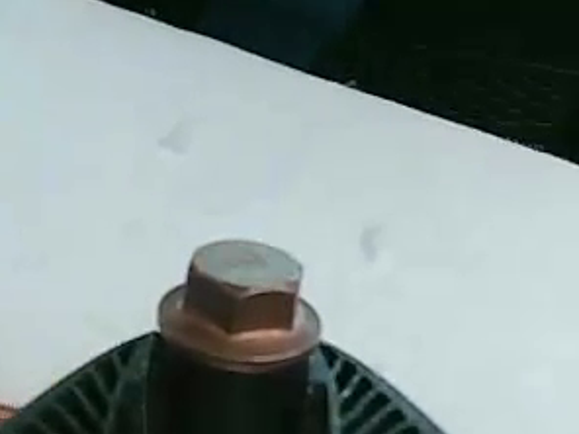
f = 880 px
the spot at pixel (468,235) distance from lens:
46.1 cm
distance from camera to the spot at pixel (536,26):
79.7 cm
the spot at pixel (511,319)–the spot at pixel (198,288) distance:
32.1 cm
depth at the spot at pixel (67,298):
36.7 cm
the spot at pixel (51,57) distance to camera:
50.3 cm
